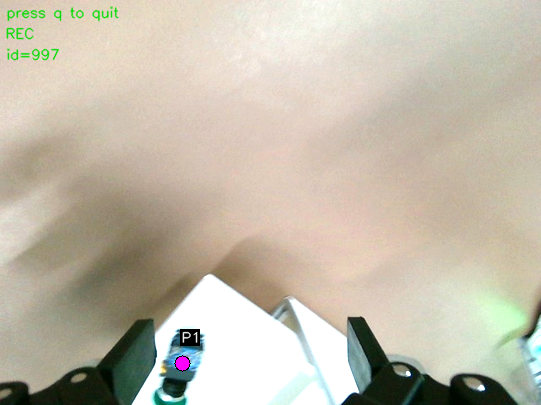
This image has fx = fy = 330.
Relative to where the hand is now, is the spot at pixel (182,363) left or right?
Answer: Left
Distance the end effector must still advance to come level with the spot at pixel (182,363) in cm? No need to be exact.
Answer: About 19 cm
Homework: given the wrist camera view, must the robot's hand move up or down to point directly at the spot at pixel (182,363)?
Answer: Down
